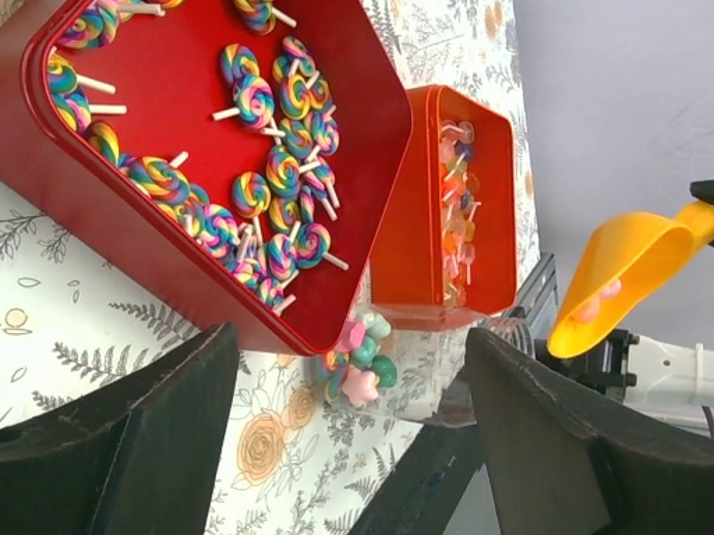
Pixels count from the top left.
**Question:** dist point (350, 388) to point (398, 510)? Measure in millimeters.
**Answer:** 173 mm

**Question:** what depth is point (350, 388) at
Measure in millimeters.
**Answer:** 346 mm

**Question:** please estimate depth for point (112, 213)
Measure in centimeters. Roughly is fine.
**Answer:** 20 cm

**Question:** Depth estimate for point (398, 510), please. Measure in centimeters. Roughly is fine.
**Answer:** 46 cm

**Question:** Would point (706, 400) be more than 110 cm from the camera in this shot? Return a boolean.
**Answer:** false

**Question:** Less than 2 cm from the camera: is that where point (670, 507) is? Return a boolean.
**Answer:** false

